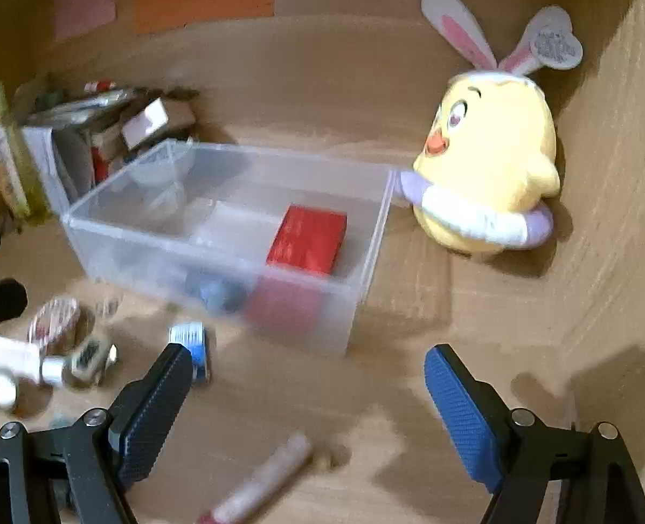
**Question:** Find out if pixel (78, 242) is farther than 50 centimetres from the camera
Reply YES or NO.
**Answer:** NO

**Question:** So how far away from us is pixel (323, 280) in this picture? Roughly is fine. Spell it out.
**Answer:** Eighteen centimetres

**Question:** what is distance between pixel (341, 296) and pixel (461, 42)
Roughly is fine. Spell it out.
**Answer:** Twenty-nine centimetres

**Question:** Estimate the real-world distance between pixel (214, 367) and pixel (154, 192). Roughly is fine. Spell it out.
**Answer:** Twenty-two centimetres

**Question:** I need to know: is pixel (461, 42) nearer the camera than pixel (214, 367) is? Reply YES or NO.
**Answer:** NO

